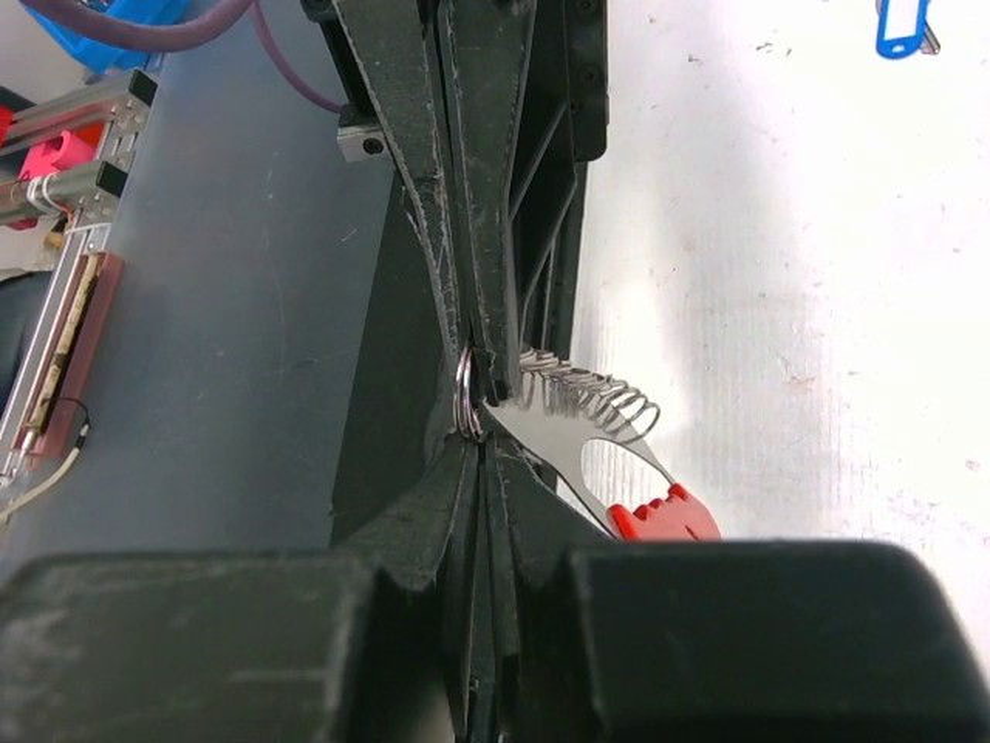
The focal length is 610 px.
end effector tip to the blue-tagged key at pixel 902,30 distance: 365 mm
